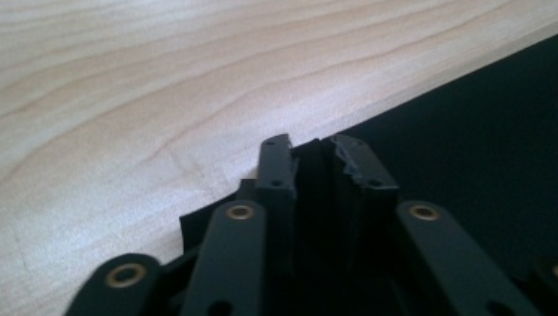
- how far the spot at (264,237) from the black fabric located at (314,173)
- around 4.0 centimeters
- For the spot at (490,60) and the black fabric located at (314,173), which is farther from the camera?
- the spot at (490,60)
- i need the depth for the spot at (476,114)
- around 14.0 centimeters
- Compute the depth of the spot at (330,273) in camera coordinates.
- around 9.1 centimeters
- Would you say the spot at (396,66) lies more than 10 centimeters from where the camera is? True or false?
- true
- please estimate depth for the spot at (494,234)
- around 11.7 centimeters
